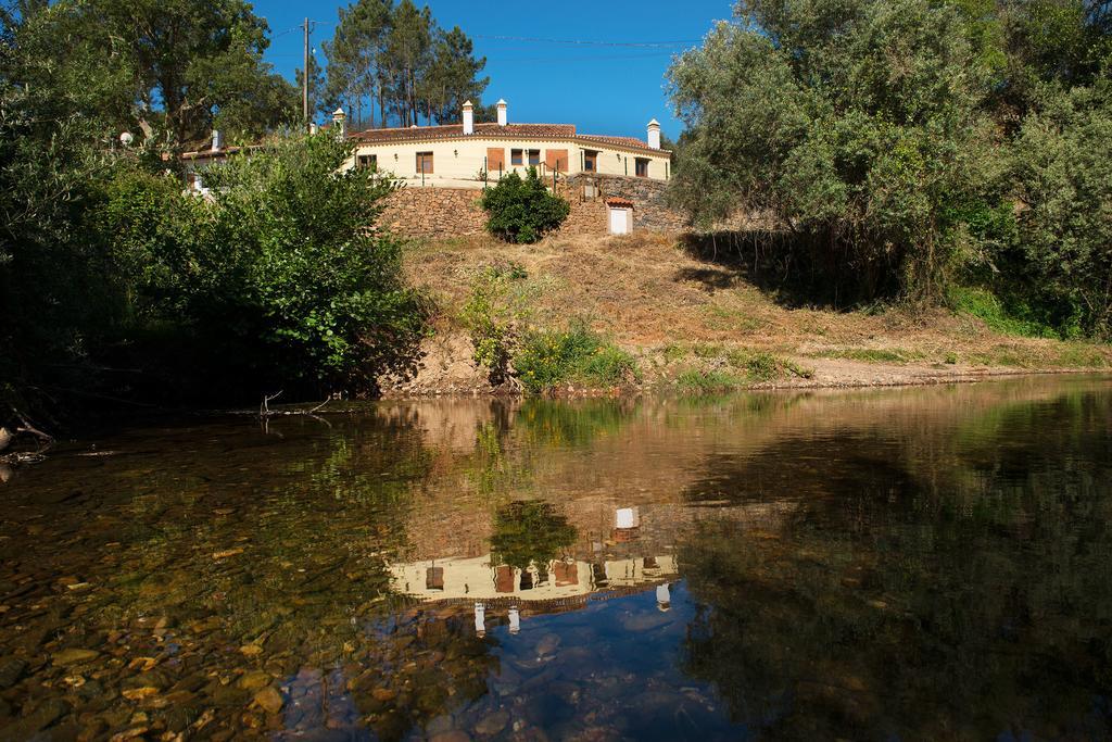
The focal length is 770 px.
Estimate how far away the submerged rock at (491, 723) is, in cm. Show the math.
Opposite edges: (476, 736), (507, 713)
Real span ≈ 18.8 cm
Apparent span = √((507 - 476)² + (736 - 713)²) = 39 px
Depth = focal length · real span / apparent span = 770 · 18.8 / 39 = 371.2 cm
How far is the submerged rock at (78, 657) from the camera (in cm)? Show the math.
Opposite edges: (52, 660), (99, 653)
Real span ≈ 28.0 cm
Apparent span = √((99 - 52)² + (660 - 653)²) = 48 px
Depth = focal length · real span / apparent span = 770 · 28.0 / 48 = 449.2 cm
